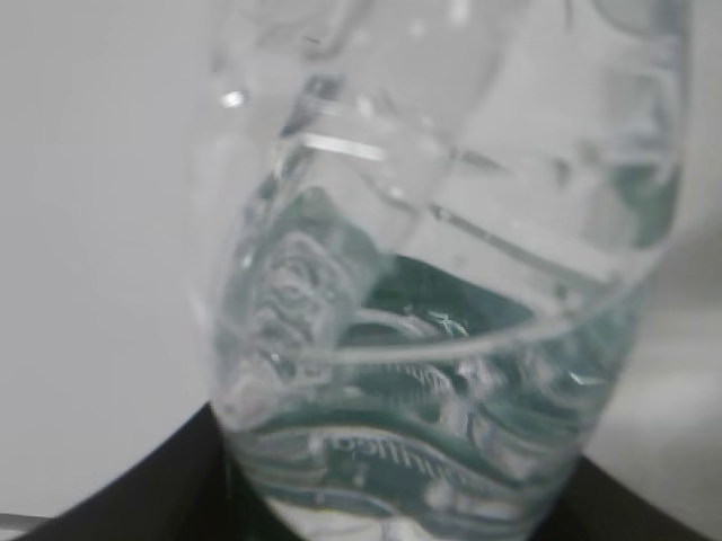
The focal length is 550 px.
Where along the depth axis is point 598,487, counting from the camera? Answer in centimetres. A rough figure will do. The depth is 8 cm.
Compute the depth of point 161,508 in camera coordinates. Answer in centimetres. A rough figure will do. It's 7 cm away.
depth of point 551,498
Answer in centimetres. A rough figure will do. It's roughly 8 cm from the lens.
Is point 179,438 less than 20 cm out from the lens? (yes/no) yes
